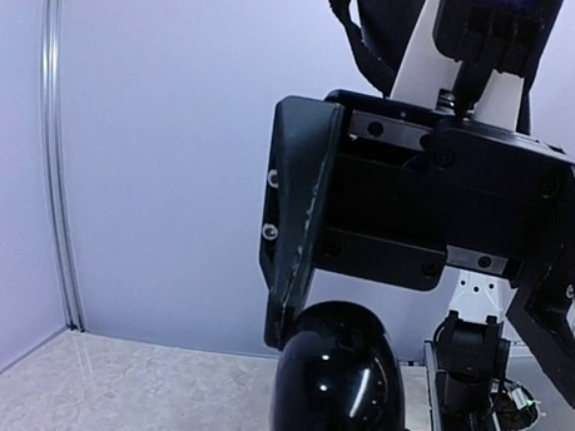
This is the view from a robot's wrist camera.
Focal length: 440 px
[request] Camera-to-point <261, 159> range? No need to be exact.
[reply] 31 inches
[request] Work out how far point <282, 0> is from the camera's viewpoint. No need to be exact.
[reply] 27 inches
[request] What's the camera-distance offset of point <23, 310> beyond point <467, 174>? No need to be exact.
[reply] 24 inches
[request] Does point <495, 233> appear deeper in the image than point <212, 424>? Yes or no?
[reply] No
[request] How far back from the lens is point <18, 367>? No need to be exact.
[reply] 26 inches
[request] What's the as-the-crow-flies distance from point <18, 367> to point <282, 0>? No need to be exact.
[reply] 31 inches
